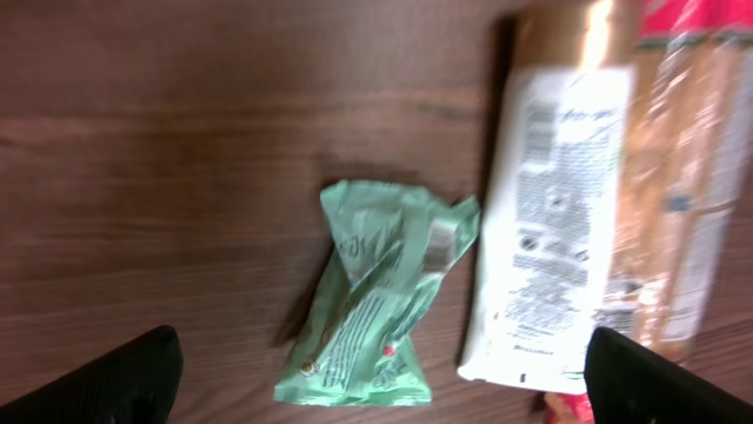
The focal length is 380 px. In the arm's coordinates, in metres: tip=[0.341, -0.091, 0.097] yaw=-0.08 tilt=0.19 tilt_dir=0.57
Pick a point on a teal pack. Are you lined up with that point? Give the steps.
Teal pack: pixel (404, 236)
Where the gripper would land: (346, 220)
Offset right in the picture ≈ 0.027 m
Offset up in the picture ≈ -0.007 m
Picture right, in the arm's axes = (cos(yaw), sin(yaw)) = (cos(-0.08), sin(-0.08)) = (0.997, -0.080)
Picture up, in the arm's axes = (-sin(yaw), cos(yaw)) = (0.080, 0.997)
Move = offset right · picture right + offset up · picture up = 0.027 · (0.997, -0.080) + (-0.007) · (0.080, 0.997) = (0.026, -0.009) m
Goal = tip + move = (0.341, -0.091) + (0.026, -0.009) = (0.367, -0.100) m
Distance to move = √(0.026² + (-0.009)²) = 0.028 m
Lined up (within 0.02 m)? 0.028 ≥ 0.02, so no
